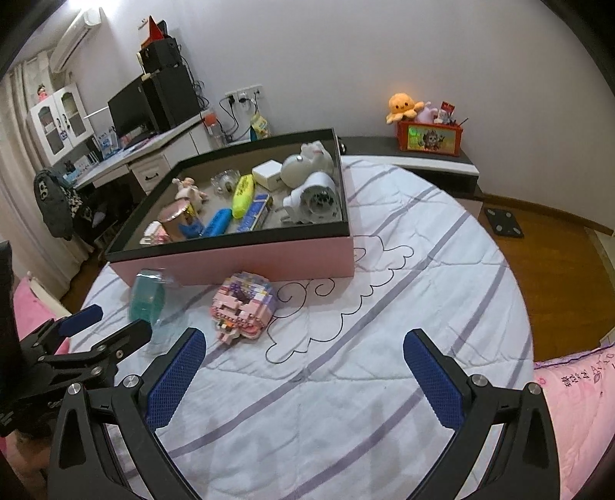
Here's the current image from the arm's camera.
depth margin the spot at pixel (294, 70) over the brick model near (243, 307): 78.7 centimetres
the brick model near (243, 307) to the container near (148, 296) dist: 8.7 centimetres
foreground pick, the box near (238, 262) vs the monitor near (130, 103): the box
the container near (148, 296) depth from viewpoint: 17.0 centimetres
